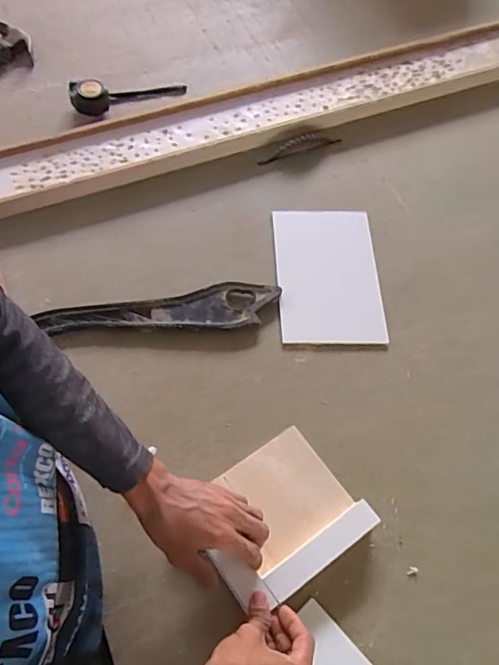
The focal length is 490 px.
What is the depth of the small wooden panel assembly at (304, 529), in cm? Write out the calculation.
Edges: (216, 570), (333, 474)
Actual span ≈ 17.6 cm
Span in the image = √((333 - 216)² + (570 - 474)²) = 151 px
Distance from the camera = focal length × actual span / span in the image = 490 × 17.6 / 151 = 57.1 cm
